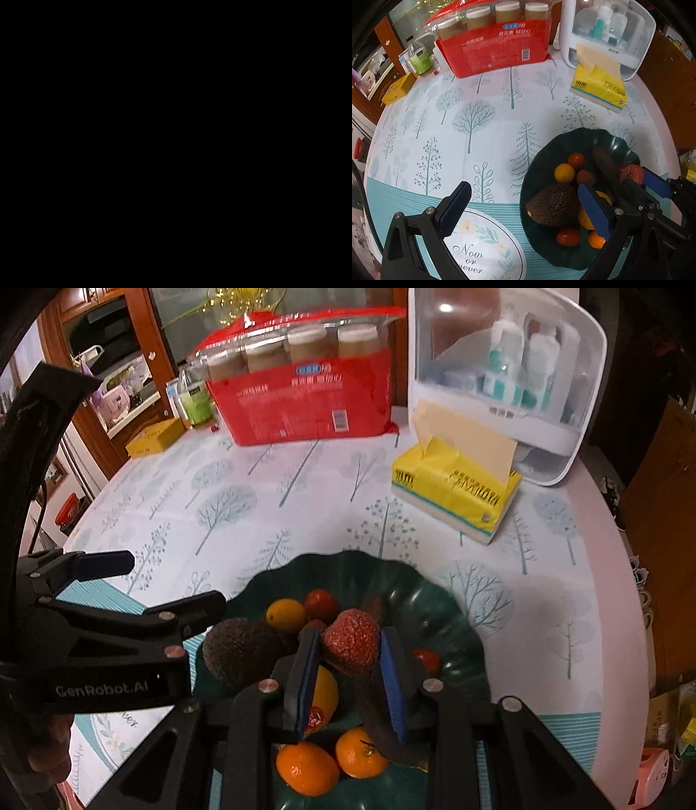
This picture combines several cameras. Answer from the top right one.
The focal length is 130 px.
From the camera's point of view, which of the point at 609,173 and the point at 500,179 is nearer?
the point at 609,173

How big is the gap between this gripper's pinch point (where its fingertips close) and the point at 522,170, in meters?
0.084

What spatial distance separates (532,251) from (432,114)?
14.59 inches

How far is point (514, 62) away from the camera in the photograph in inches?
12.23

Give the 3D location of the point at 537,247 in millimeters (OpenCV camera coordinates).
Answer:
(20, 140, 142)

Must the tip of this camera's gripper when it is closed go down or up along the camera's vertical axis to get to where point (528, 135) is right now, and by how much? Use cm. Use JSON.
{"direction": "up", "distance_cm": 5.4}

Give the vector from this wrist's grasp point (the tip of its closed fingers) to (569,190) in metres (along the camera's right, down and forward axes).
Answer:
(0.055, 0.019, 0.015)

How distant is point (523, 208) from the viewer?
0.537ft

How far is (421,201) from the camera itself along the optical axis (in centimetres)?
19.2

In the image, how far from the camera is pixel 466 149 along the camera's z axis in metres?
0.233

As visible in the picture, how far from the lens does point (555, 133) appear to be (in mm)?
237

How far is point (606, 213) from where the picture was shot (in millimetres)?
62

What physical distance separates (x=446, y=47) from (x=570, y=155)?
1.140 feet

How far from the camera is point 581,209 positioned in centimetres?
14.5

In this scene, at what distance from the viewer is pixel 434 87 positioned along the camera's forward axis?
1.052ft

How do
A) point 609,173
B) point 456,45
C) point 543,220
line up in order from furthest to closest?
point 456,45, point 609,173, point 543,220

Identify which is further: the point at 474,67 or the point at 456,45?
the point at 474,67

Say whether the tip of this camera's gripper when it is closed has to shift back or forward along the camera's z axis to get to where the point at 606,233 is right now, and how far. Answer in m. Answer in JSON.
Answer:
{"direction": "back", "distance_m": 0.077}

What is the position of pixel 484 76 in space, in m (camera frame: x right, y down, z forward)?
(-0.106, -0.191, 0.315)

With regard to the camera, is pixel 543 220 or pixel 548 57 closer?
pixel 543 220

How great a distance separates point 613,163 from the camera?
16.7cm

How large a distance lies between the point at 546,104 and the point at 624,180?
0.689 ft

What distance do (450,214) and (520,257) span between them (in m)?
0.163

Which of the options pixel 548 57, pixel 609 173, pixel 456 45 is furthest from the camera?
pixel 548 57

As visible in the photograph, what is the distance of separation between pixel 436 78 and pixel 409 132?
21.6 centimetres

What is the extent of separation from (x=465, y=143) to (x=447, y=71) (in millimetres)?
320

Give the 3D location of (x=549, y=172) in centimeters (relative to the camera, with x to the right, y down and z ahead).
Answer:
(4.0, 4.1, 19.6)
